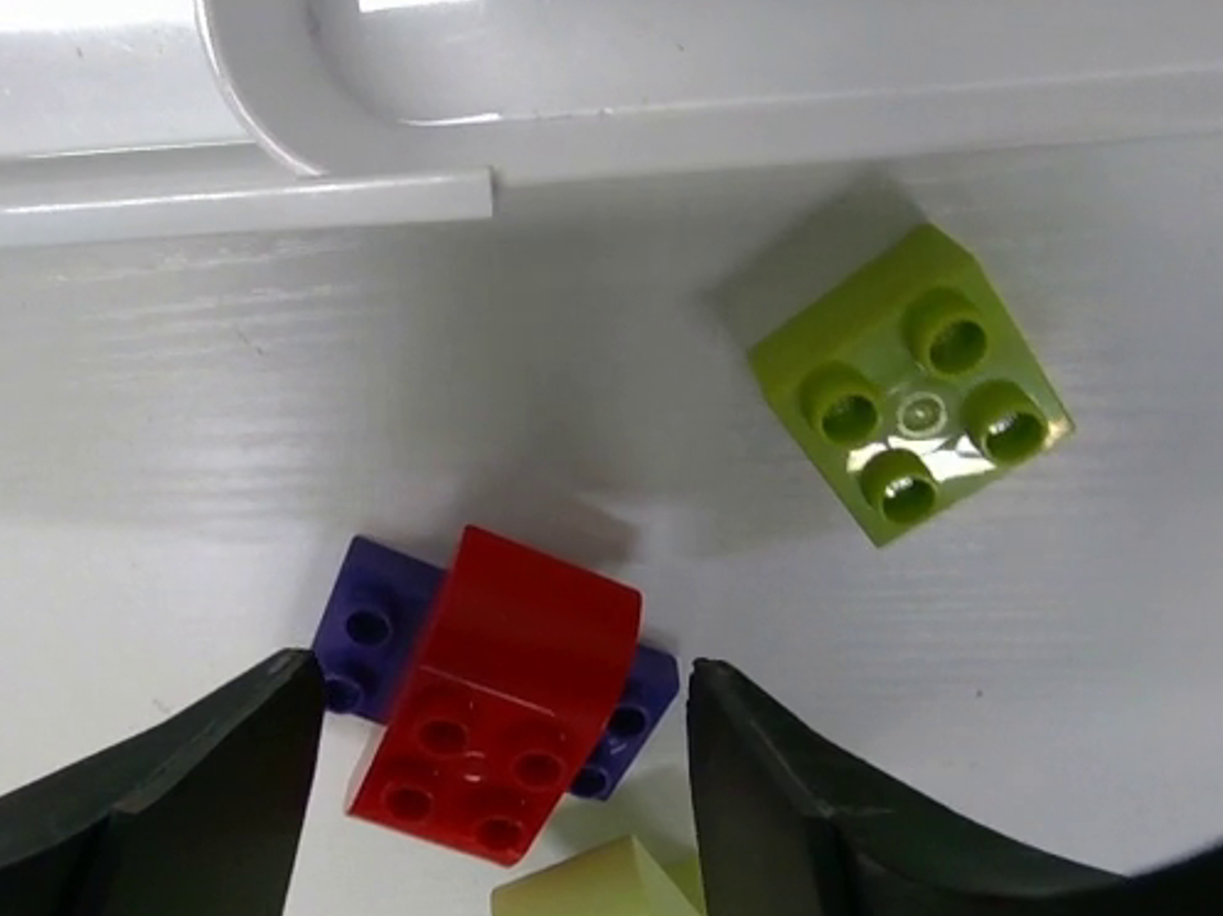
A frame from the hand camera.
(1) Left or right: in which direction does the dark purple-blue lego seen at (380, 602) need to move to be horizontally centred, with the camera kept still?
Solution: Right
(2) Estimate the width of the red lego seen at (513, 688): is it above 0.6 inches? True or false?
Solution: True
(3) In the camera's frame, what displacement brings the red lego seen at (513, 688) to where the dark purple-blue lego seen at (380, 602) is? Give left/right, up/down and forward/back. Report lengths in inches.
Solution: Left 0.9 inches / up 0.5 inches / forward 0.4 inches
